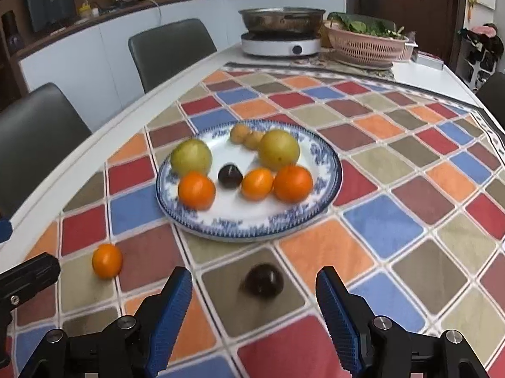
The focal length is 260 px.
The estimated width of the oval orange near (x=293, y=182) is 0.039 m.
The range from the camera to the plate near (x=232, y=218) is 0.258 m.
